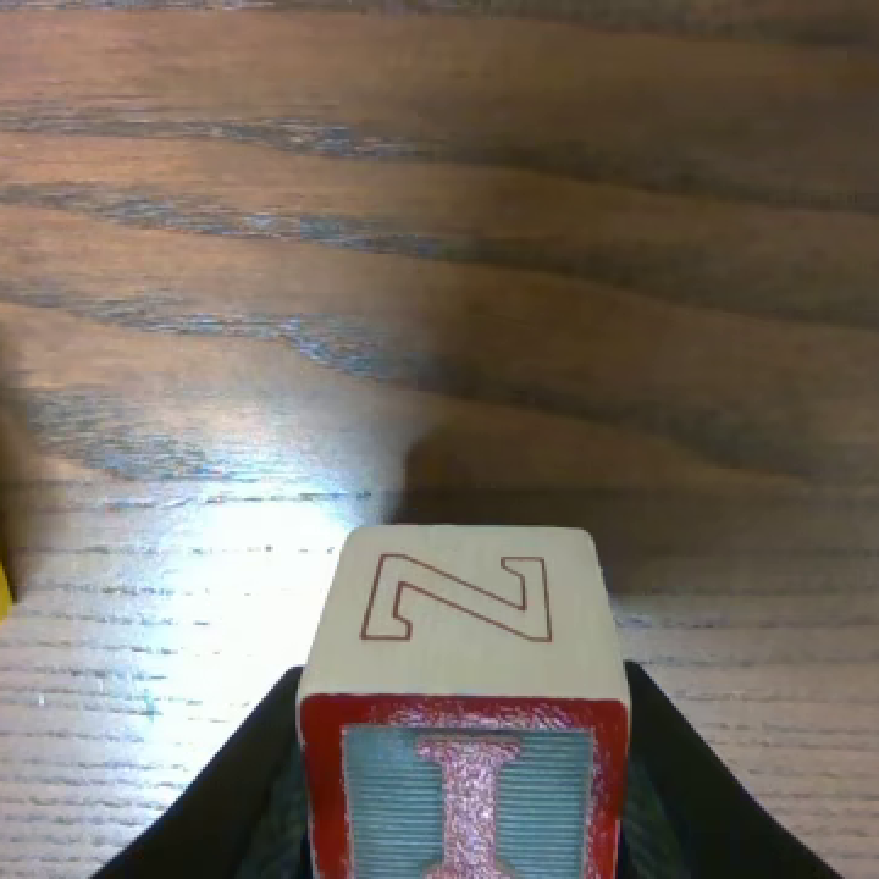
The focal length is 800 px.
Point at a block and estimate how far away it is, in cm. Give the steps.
Position in the image: (465, 694)
Endpoints: (296, 701), (628, 701)
Size in the image = 628 − 296 = 332 px
Physical size ≈ 2.9 cm
Distance from the camera = focal length × physical size / size in the image = 800 × 2.9 / 332 = 7.0 cm
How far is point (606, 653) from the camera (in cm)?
7.4
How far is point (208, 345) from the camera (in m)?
0.11
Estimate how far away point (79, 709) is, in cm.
12.3
